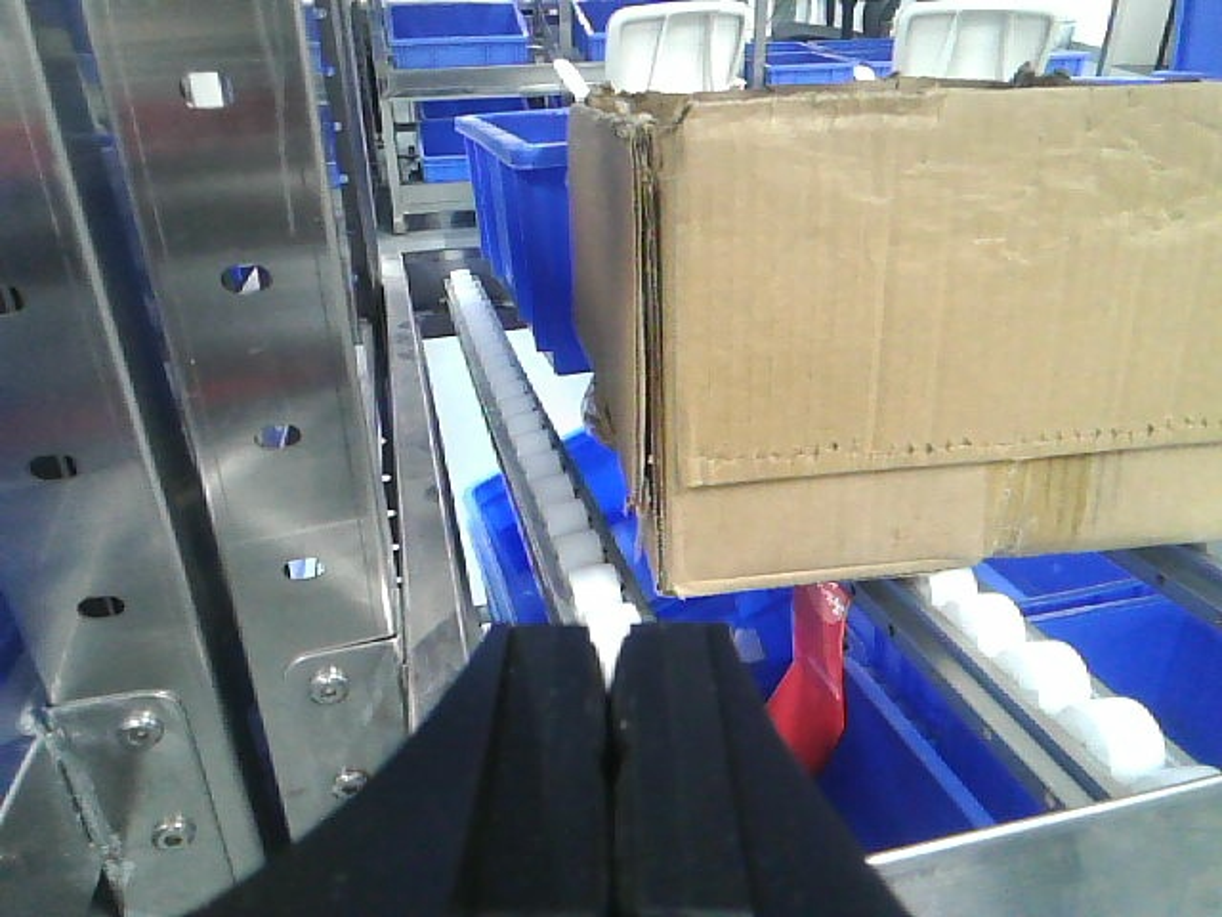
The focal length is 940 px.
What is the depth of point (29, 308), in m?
0.240
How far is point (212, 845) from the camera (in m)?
0.334
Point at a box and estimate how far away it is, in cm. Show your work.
Location: (919, 327)
Endpoints: (894, 83), (905, 572)
Size in pixels = √((905 - 894)² + (572 - 83)²) = 489 px
Actual size ≈ 19.3 cm
Distance from the camera = focal length · actual size / size in pixels = 940 · 19.3 / 489 = 37.1 cm
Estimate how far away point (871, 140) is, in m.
0.329
